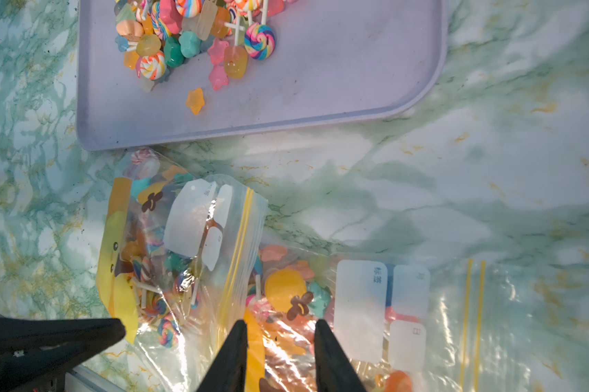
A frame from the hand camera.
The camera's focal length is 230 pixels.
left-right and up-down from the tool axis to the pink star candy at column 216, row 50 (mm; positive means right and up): (-54, +109)
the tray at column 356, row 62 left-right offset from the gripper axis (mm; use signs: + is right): +57
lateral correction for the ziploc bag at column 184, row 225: left
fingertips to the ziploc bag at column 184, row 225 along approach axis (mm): 88
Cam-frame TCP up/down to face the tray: up
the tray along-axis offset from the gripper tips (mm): 127
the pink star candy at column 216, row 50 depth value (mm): 208
